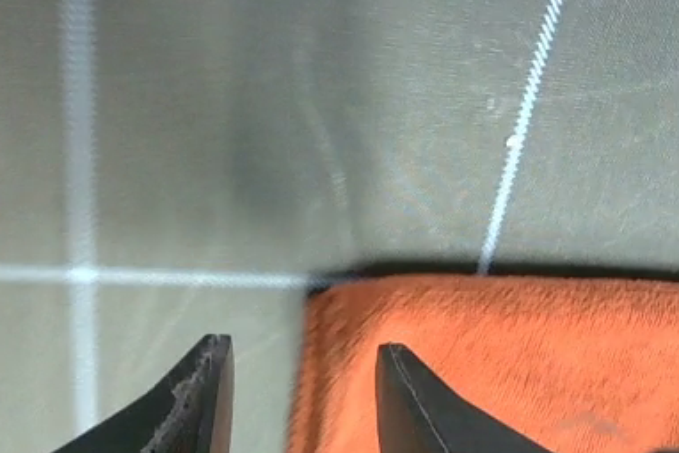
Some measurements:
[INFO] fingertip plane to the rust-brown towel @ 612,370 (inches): 1.1
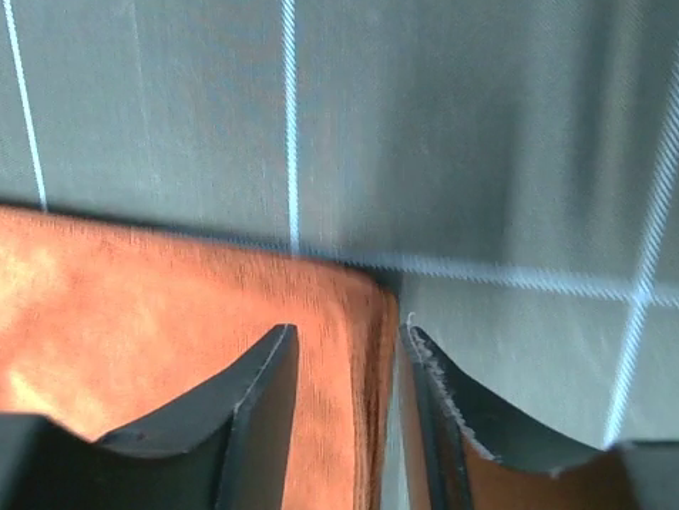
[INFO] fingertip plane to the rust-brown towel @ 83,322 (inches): 1.7
